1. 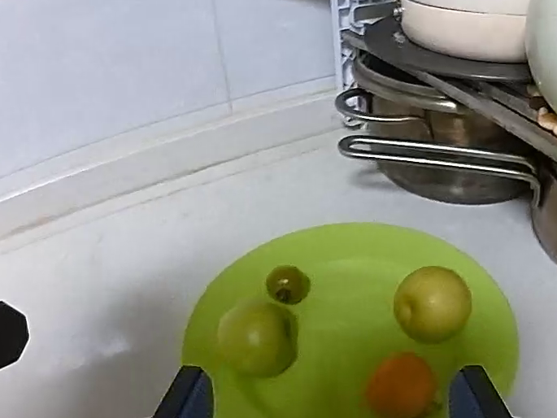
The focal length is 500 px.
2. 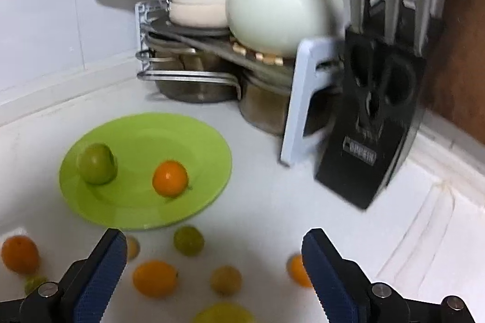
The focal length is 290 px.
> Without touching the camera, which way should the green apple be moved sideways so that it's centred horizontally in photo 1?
Left.
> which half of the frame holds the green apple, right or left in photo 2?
Left.
